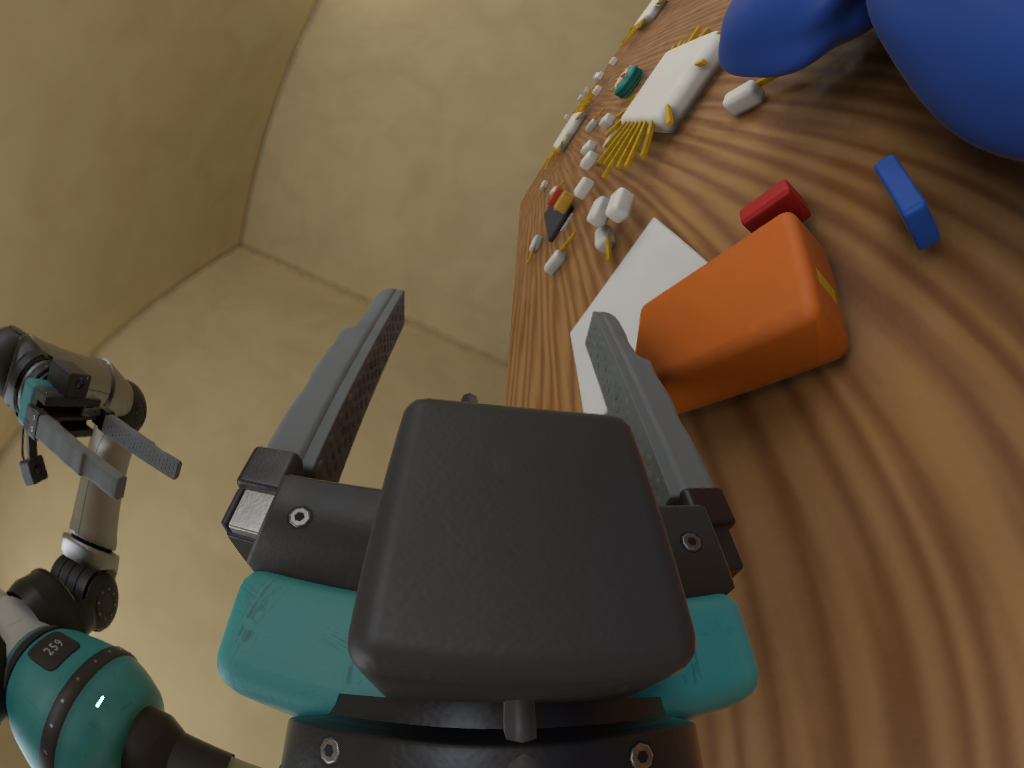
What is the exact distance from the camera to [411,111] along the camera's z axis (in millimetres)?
2151

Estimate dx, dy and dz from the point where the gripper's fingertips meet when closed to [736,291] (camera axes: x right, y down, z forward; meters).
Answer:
(0.084, -0.003, -0.049)

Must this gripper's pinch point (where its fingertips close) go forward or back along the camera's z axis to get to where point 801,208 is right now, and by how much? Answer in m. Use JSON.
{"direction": "back", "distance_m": 0.052}

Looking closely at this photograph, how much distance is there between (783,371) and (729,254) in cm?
4.9

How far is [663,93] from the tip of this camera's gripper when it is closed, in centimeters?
31.5

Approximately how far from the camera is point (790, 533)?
0.09m

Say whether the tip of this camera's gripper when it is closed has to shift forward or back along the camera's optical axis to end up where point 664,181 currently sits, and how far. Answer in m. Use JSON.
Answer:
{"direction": "forward", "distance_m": 0.109}

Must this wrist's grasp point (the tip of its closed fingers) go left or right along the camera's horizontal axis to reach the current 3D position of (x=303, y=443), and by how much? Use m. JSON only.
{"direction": "left", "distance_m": 0.042}

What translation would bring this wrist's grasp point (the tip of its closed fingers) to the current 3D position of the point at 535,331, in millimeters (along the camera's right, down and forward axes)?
(33, -30, 273)

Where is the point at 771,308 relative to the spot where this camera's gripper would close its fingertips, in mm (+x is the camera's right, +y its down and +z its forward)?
(85, 6, -67)

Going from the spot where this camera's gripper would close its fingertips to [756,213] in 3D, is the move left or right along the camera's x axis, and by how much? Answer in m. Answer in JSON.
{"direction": "right", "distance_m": 0.106}

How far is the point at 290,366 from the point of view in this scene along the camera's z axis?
85.75 inches

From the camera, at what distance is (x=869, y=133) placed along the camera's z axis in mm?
92

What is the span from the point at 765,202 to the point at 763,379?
7.2 centimetres

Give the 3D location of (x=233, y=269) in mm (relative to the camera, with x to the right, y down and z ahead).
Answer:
(-2210, -908, 2463)

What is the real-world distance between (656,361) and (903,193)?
0.368 ft

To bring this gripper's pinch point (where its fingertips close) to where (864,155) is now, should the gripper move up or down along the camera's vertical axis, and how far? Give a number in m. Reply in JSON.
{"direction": "up", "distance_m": 0.067}

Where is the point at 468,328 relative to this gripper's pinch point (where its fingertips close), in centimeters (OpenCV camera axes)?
(-35.4, -43.0, 303.2)

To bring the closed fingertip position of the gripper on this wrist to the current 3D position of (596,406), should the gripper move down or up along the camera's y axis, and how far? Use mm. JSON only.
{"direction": "down", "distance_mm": 43}

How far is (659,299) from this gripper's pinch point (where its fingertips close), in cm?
7.3
